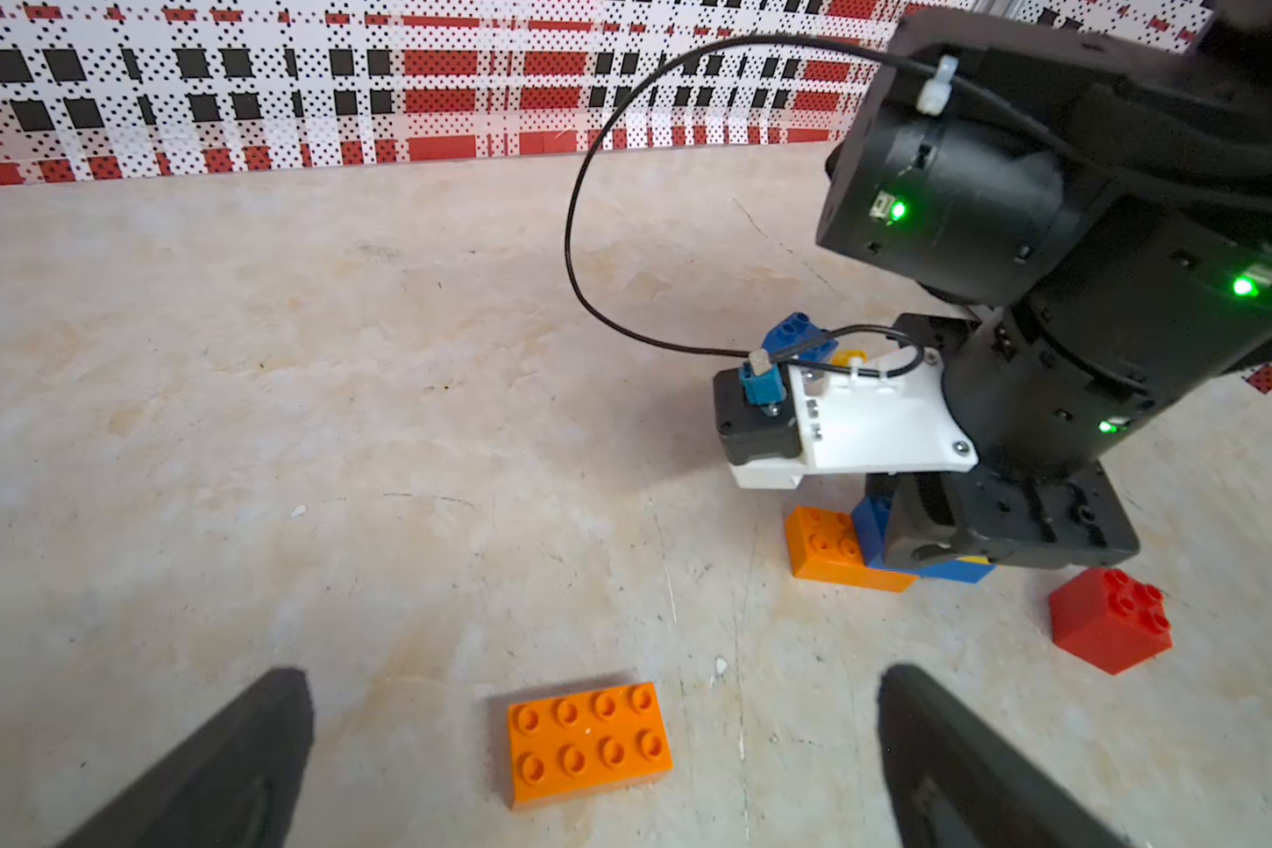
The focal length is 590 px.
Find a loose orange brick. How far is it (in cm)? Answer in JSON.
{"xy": [589, 747], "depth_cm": 23.3}
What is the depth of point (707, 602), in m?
0.304
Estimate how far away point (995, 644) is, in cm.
31.6
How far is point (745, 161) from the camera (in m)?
0.662
